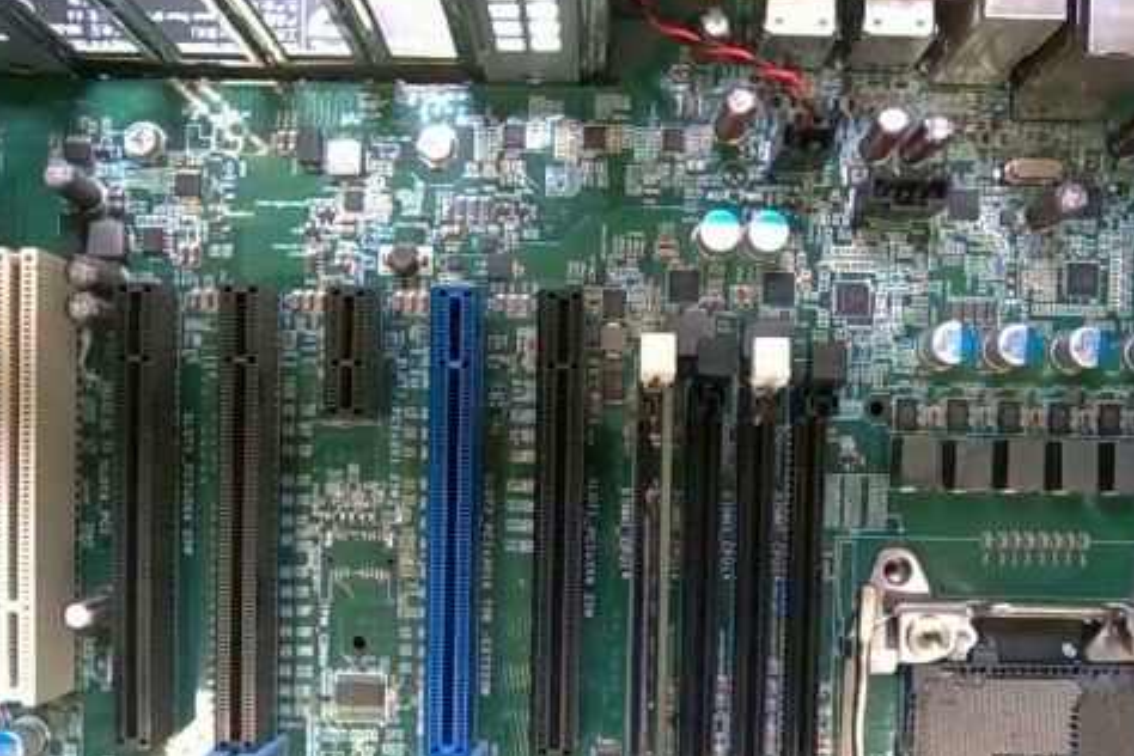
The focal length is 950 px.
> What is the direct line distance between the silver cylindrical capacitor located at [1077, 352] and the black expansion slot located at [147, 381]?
17.9 centimeters
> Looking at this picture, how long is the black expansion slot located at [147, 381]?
8.9 centimeters
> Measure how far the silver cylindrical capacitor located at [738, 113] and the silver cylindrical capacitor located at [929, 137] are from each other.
3.6 centimeters
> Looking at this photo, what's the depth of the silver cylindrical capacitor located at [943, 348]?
18.0 centimeters
